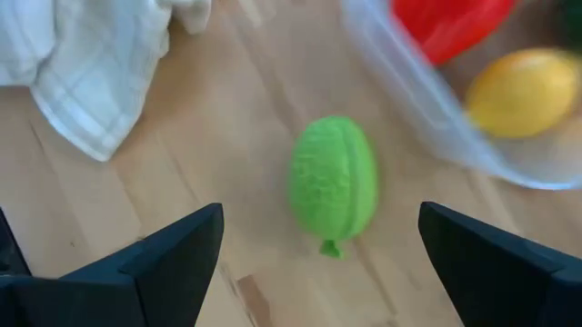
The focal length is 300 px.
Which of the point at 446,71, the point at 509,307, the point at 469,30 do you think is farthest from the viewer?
the point at 446,71

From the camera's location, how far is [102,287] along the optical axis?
0.050 metres

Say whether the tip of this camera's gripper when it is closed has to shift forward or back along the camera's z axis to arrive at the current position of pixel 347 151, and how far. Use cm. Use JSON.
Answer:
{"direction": "forward", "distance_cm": 4.1}

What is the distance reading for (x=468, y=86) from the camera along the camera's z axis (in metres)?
0.183

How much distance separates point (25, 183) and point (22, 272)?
6.5 cm

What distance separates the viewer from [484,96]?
0.162 meters

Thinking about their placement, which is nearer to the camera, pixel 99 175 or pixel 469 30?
pixel 469 30

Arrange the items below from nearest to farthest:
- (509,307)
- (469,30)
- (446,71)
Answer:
1. (509,307)
2. (469,30)
3. (446,71)

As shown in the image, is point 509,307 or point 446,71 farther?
point 446,71

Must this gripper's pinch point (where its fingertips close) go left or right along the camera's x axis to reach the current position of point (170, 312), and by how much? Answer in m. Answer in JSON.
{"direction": "left", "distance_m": 0.041}

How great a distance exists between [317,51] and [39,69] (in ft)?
0.620

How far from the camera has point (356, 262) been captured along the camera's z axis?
19.1cm

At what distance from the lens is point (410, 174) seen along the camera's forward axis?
0.187m

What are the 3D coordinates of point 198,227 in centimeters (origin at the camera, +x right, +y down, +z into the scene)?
(-2.8, 1.8, 8.5)

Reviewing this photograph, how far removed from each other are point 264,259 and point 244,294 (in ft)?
0.092

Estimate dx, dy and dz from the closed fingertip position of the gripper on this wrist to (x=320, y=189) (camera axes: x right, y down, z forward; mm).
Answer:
(3, -6, 43)

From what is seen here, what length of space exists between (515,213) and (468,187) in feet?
0.103

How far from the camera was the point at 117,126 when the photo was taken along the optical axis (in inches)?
7.74

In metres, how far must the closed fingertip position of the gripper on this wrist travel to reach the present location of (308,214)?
0.052

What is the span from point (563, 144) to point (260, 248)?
0.196 m

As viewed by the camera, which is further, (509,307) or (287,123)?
(287,123)

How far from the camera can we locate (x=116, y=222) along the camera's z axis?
209 millimetres

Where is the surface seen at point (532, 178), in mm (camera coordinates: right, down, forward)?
(142, 8, 174)

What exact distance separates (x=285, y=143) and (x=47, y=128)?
17.8 centimetres

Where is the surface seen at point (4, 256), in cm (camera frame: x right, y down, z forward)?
(-21.4, 6.8, 21.6)

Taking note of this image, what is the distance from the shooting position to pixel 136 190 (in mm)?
207

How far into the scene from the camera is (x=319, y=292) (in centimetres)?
19.4
